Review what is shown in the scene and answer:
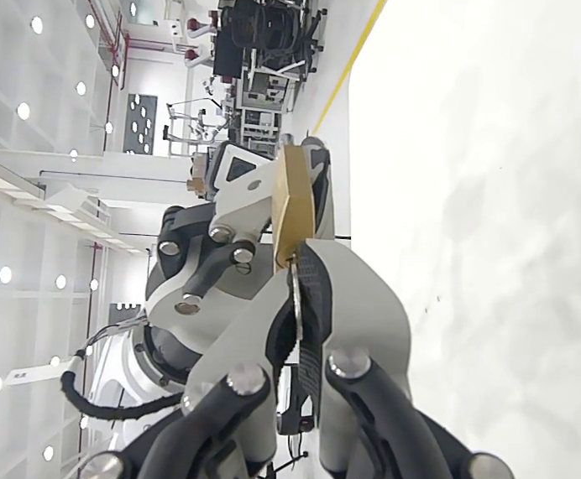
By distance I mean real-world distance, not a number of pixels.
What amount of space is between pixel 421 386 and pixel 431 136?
0.221 metres

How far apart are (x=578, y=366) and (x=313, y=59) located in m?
4.939

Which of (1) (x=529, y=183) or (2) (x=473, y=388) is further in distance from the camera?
(2) (x=473, y=388)

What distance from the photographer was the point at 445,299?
319 millimetres

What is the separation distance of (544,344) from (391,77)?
0.324 meters

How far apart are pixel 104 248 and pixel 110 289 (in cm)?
68.0

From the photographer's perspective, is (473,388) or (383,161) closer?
(473,388)

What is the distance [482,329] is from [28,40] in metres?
6.197

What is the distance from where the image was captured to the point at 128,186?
17.397 feet

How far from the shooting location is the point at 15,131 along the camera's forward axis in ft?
15.492

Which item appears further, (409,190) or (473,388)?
(409,190)

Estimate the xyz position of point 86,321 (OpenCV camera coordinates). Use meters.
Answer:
(-3.206, 1.289, 6.203)

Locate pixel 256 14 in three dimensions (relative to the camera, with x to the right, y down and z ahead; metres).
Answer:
(-0.326, -2.393, 4.335)

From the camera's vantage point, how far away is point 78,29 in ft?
19.222

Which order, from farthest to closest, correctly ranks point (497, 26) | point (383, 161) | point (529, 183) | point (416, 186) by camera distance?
point (383, 161) → point (416, 186) → point (497, 26) → point (529, 183)

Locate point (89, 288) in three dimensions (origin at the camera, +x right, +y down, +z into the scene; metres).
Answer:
(-3.187, 0.763, 6.323)

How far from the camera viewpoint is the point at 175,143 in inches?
256.00

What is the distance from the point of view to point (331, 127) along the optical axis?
3.658 m

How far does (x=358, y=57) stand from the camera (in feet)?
1.777

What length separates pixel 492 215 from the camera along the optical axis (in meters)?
0.266

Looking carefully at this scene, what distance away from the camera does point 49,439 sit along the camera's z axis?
5.121 meters

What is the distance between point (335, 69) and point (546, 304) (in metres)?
3.802

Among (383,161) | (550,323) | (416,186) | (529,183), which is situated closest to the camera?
(550,323)
